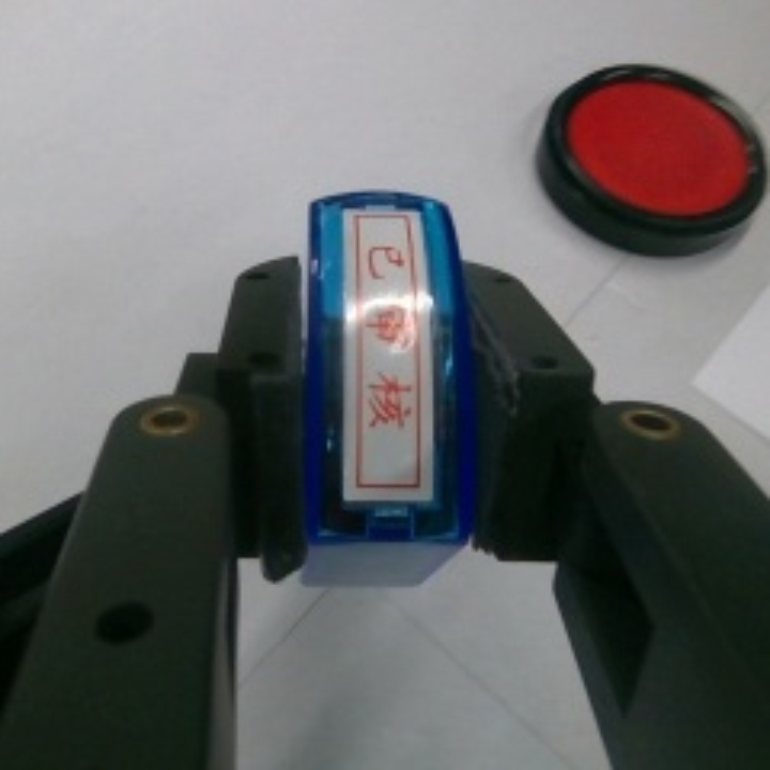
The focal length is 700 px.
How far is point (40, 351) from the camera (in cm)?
19.0
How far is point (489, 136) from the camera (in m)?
0.23
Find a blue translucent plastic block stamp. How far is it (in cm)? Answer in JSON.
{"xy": [386, 328], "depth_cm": 9.7}
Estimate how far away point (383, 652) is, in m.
0.16
